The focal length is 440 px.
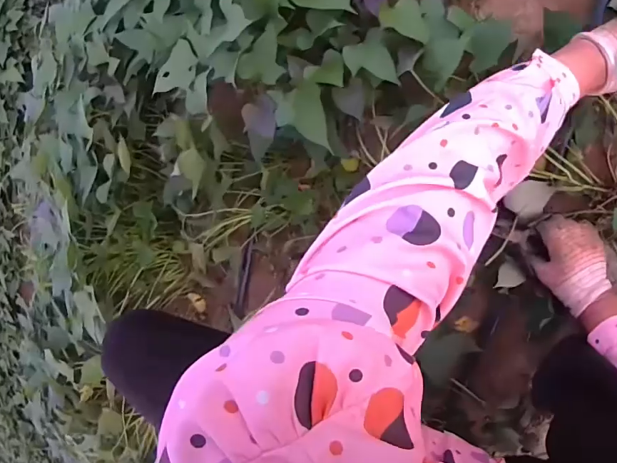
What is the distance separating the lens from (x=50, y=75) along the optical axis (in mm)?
881

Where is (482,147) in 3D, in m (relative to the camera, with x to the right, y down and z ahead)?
(0.122, -0.058, 0.287)

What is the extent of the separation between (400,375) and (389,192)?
4.64 inches

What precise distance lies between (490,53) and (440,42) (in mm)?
62

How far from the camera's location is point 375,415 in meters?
0.180

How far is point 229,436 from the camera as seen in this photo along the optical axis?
0.156 meters

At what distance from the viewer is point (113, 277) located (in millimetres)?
848

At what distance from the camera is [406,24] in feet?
1.505

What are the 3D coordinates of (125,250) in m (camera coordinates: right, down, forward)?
(-0.374, 0.050, 0.845)

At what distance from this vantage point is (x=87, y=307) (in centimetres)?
77.8

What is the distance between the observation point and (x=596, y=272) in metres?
0.470

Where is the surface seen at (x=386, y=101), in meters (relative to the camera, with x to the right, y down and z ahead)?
(0.110, -0.185, 0.600)

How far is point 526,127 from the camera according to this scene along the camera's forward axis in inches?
11.64

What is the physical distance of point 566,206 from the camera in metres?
0.514
